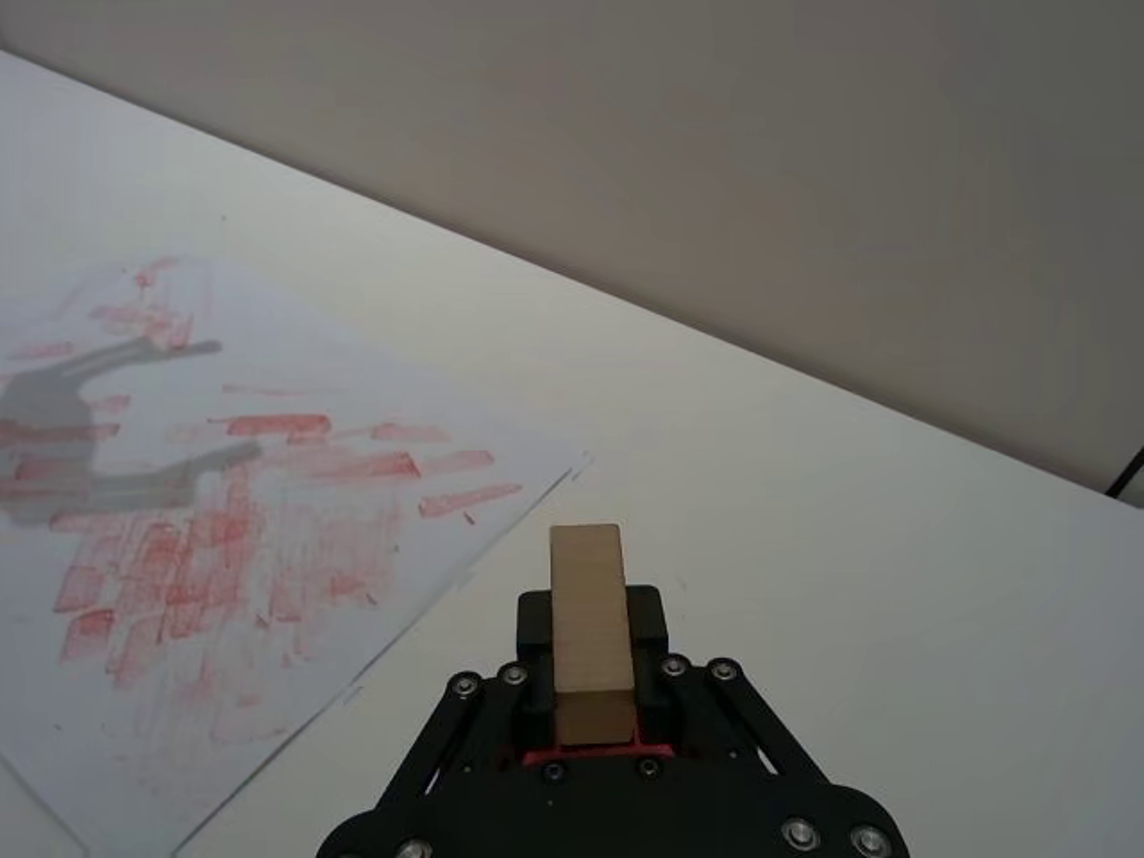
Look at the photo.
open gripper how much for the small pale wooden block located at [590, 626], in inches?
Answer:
0.7 in
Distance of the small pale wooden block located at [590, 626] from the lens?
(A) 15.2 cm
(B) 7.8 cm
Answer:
(A)
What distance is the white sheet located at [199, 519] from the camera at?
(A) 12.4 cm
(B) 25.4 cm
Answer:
(B)
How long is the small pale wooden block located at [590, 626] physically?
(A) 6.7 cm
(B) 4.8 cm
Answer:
(B)
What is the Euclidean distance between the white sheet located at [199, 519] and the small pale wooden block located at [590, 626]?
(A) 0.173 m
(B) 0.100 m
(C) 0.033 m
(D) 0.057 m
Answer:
(A)
